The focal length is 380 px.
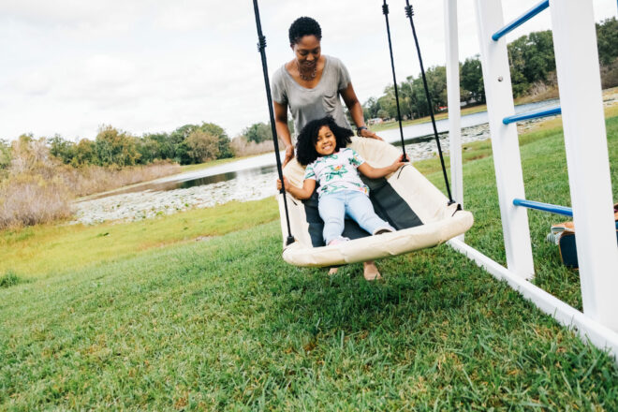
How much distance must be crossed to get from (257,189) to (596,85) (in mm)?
13930

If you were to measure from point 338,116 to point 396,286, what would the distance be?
1.30 metres

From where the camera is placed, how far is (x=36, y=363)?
2291mm

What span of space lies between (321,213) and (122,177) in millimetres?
20010

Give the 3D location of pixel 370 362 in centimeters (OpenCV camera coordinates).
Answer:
(25, 65, 158)

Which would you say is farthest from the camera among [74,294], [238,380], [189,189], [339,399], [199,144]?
[199,144]

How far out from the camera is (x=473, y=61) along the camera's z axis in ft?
91.9

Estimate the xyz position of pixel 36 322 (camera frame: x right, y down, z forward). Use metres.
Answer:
(-2.31, 0.99, 3.23)

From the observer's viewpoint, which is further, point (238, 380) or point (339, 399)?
point (238, 380)

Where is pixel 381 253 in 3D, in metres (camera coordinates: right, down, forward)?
(0.28, 0.18, 1.48)

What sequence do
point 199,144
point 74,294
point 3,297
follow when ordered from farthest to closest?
point 199,144
point 3,297
point 74,294

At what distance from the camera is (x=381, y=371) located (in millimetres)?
1489

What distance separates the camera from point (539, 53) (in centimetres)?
2119

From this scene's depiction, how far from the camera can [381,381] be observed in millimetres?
1424

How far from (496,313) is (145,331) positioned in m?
2.02

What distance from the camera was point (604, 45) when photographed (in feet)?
56.1

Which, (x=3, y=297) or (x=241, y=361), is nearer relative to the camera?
(x=241, y=361)

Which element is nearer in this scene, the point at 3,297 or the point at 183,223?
the point at 3,297

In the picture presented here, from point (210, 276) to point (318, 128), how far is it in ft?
5.49

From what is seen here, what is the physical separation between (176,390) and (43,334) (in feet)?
6.14

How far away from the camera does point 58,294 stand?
422cm

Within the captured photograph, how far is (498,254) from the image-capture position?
2479 millimetres

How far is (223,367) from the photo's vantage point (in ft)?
5.80
